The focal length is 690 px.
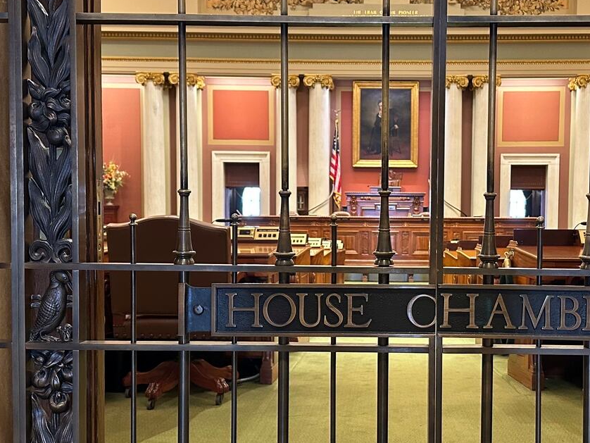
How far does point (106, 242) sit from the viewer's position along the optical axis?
185 inches

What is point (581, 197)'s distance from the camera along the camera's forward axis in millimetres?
12385

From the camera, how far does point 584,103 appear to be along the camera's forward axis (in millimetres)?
12367

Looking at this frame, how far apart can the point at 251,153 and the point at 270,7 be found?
2.69 m

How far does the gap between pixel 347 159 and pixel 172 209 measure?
3.46m

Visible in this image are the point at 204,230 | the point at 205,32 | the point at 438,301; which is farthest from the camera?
the point at 205,32

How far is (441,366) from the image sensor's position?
5.45 feet

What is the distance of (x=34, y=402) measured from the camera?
1916 millimetres

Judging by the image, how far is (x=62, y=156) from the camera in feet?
6.29

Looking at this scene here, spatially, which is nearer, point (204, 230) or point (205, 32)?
point (204, 230)

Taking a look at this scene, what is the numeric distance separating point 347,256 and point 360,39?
13.6 feet

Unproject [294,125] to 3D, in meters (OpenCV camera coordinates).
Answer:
(0.02, -1.86, 13.58)

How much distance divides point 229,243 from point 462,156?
9389 millimetres

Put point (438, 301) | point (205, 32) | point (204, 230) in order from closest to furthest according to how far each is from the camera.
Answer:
point (438, 301)
point (204, 230)
point (205, 32)

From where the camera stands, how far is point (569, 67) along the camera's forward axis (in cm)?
1212

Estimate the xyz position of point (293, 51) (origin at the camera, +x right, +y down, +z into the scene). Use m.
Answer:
(0.01, -3.01, 12.38)

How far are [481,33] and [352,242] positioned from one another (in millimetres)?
4052

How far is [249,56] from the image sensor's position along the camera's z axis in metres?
12.6

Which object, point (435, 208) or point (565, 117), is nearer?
point (435, 208)

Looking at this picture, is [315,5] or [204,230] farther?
[315,5]

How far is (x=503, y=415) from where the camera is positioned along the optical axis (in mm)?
4265

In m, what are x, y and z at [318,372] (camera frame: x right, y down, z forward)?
(0.20, 1.27, 5.70)

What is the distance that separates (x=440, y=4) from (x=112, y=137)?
11.8m
